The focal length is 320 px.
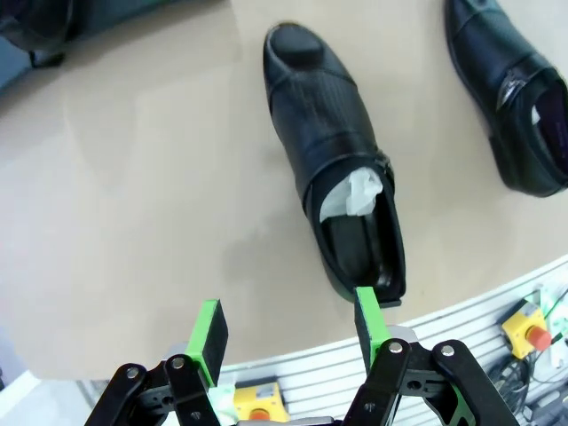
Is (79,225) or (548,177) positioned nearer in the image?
(548,177)

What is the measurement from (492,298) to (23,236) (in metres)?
0.734

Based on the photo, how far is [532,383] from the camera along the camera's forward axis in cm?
48.8

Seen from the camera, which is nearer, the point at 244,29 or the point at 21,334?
the point at 244,29

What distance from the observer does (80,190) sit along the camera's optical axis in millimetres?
318

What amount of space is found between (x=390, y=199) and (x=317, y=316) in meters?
0.161

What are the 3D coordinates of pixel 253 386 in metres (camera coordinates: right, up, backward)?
(-0.052, -0.270, -0.468)

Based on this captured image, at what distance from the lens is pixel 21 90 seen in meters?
0.300

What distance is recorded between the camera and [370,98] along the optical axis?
30.6 centimetres

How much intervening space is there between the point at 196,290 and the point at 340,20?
328mm

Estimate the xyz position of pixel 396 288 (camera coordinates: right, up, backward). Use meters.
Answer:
(0.090, -0.058, -0.250)

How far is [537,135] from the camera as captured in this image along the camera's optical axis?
0.232m

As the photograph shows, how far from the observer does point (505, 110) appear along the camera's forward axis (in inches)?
9.90

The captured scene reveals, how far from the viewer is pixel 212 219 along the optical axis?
1.057 feet

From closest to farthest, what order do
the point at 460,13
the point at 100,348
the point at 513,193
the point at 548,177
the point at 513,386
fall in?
the point at 548,177 → the point at 460,13 → the point at 513,193 → the point at 100,348 → the point at 513,386

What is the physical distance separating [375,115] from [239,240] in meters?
0.189

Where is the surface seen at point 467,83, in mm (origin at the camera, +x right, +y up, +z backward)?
(200, 148, -295)

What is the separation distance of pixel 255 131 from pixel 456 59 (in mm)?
238

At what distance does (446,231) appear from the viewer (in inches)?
12.74

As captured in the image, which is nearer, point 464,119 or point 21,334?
point 464,119

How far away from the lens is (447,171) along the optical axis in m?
0.315

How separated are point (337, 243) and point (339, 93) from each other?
5.00 inches

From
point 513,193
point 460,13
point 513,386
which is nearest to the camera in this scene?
point 460,13
